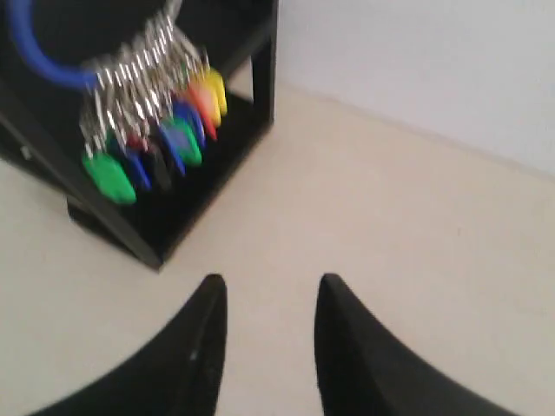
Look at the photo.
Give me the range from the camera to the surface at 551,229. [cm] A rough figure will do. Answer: 44 cm
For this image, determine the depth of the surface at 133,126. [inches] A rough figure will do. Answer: 9 in
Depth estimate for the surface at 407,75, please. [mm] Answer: 425 mm
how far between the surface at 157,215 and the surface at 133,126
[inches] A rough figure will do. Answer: 8 in
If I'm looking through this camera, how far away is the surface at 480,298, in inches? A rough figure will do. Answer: 16 in
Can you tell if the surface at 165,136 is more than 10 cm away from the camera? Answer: yep
